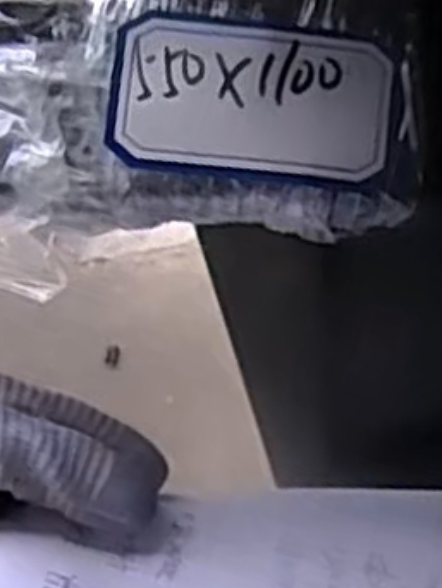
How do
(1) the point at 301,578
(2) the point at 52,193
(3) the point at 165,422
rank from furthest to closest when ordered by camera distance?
(3) the point at 165,422 > (1) the point at 301,578 > (2) the point at 52,193

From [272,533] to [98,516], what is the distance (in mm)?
48

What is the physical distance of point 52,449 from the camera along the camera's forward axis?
277mm

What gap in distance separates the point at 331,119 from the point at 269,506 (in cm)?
11.1

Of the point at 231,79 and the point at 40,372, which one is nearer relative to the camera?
the point at 231,79

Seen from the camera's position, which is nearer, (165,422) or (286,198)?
(286,198)

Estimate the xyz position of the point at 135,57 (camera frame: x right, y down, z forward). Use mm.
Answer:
(-20, -54, 256)

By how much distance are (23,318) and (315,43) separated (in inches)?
46.24

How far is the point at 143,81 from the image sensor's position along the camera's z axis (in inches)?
10.07

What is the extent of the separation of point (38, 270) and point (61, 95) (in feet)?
0.14

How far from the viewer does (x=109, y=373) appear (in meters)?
1.39

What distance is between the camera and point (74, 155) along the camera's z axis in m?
0.26

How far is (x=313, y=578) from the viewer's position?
28.9 centimetres

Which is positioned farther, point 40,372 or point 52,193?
point 40,372

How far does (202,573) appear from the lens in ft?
0.94

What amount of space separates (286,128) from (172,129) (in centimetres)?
2.6

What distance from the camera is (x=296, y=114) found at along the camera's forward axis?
25.3 centimetres

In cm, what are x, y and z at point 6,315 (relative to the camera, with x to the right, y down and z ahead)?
(-26.3, 2.6, 139.6)

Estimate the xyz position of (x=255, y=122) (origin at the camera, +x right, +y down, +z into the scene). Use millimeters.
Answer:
(8, -39, 254)

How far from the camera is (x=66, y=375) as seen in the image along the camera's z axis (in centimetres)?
138.8

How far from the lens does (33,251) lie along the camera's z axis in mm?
257

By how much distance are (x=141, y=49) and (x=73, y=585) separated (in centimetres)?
12.9

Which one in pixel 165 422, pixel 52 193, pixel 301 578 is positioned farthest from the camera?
pixel 165 422
